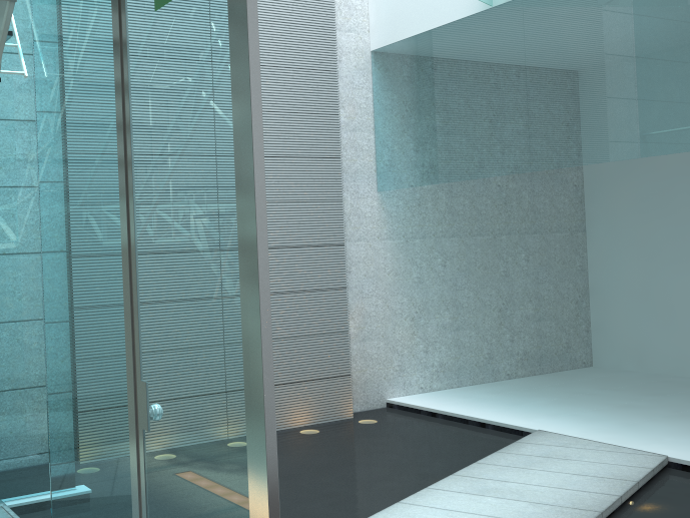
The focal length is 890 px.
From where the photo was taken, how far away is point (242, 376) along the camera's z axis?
81.4 inches

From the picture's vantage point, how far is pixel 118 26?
2.62 metres

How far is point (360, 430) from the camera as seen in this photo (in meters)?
5.97

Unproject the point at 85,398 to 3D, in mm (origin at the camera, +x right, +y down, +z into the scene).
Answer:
(-904, 485, 3065)

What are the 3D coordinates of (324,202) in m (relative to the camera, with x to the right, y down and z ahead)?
(-0.14, -0.40, 6.27)

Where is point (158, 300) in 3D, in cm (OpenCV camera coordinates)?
(-52, 12, 247)

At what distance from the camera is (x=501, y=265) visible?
24.5ft

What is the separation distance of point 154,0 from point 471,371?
536cm

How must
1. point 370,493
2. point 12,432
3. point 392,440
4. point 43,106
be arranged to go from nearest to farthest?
point 43,106 → point 12,432 → point 370,493 → point 392,440

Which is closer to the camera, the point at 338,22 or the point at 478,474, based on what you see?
the point at 478,474

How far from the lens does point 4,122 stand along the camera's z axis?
3.88 meters

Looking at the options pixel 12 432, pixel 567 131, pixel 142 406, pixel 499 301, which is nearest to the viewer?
pixel 142 406

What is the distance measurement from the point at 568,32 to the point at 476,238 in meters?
2.44

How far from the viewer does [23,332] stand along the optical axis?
374 centimetres

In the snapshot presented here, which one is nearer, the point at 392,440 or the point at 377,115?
the point at 392,440

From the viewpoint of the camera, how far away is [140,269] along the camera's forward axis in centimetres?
257

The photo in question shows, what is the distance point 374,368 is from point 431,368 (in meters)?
0.55

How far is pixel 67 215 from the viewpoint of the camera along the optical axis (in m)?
3.16

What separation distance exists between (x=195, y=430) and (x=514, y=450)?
308cm

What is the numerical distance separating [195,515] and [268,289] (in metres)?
0.72

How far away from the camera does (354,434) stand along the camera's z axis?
5850 millimetres

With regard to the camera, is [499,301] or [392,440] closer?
[392,440]

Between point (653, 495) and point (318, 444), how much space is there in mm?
2074
